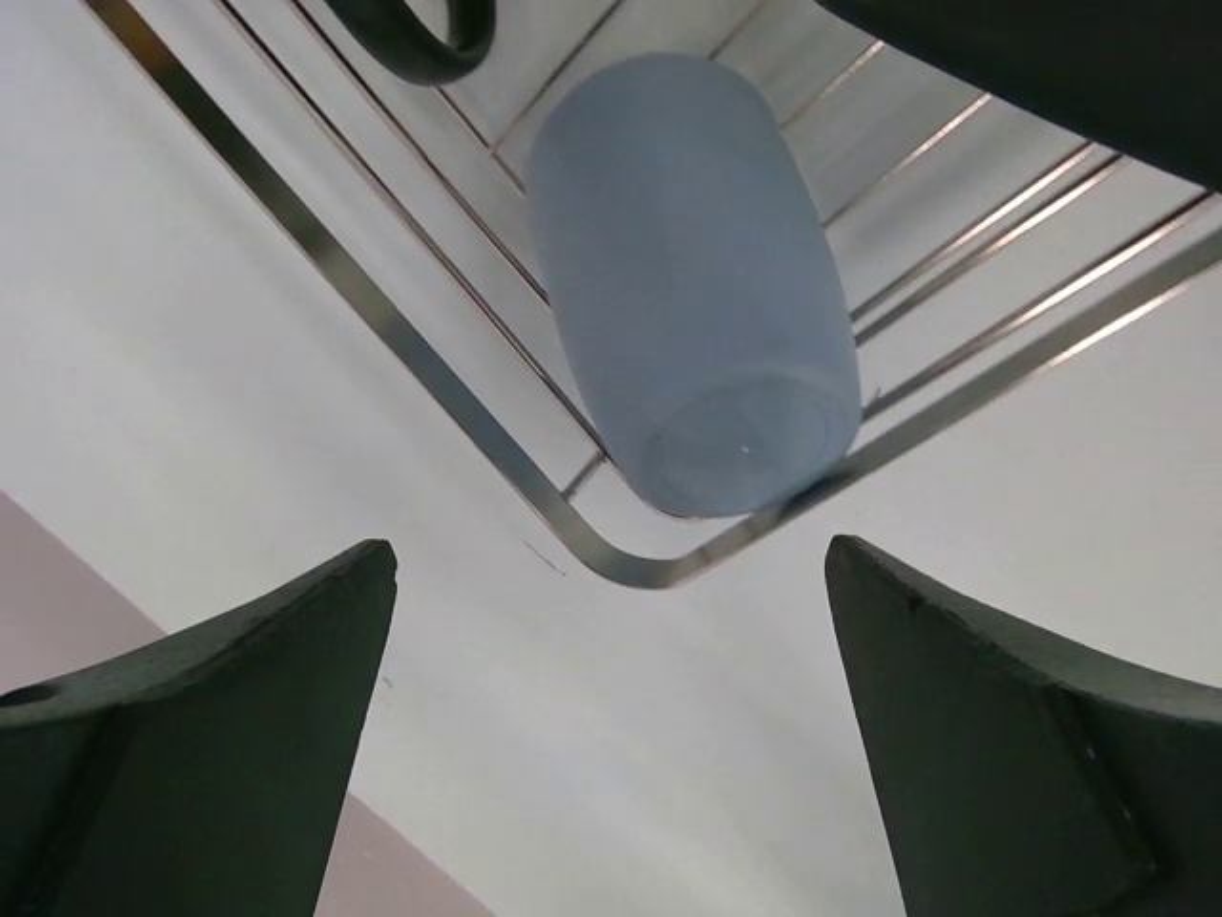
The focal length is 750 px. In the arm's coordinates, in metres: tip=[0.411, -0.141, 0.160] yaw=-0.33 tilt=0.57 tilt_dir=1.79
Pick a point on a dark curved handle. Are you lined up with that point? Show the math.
Dark curved handle: at (411, 39)
Spot straight below the gripper: (640, 505)
Error right in the image ≈ -0.067 m
Error up in the image ≈ 0.100 m
Image right, in the arm's axes = (cos(yaw), sin(yaw)) = (cos(-0.33), sin(-0.33)) = (0.946, -0.324)
Image up, in the arm's axes = (-sin(yaw), cos(yaw)) = (0.324, 0.946)
Move = error right × image right + error up × image up = -0.067 × (0.946, -0.324) + 0.100 × (0.324, 0.946) = (-0.031, 0.116) m
Target = tip + move = (0.411, -0.141) + (-0.031, 0.116) = (0.380, -0.025) m
Distance to move = √((-0.031)² + 0.116²) = 0.120 m
Lined up (within 0.02 m)? 0.120 ≥ 0.02, so no
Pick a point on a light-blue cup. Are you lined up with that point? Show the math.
Light-blue cup: at (692, 287)
Spot straight below the gripper: (640, 505)
Error right in the image ≈ 0.008 m
Error up in the image ≈ 0.048 m
Image right, in the arm's axes = (cos(yaw), sin(yaw)) = (cos(-0.33), sin(-0.33)) = (0.946, -0.324)
Image up, in the arm's axes = (-sin(yaw), cos(yaw)) = (0.324, 0.946)
Move = error right × image right + error up × image up = 0.008 × (0.946, -0.324) + 0.048 × (0.324, 0.946) = (0.023, 0.043) m
Target = tip + move = (0.411, -0.141) + (0.023, 0.043) = (0.434, -0.098) m
Distance to move = √(0.023² + 0.043²) = 0.049 m
Lined up (within 0.02 m)? 0.049 ≥ 0.02, so no
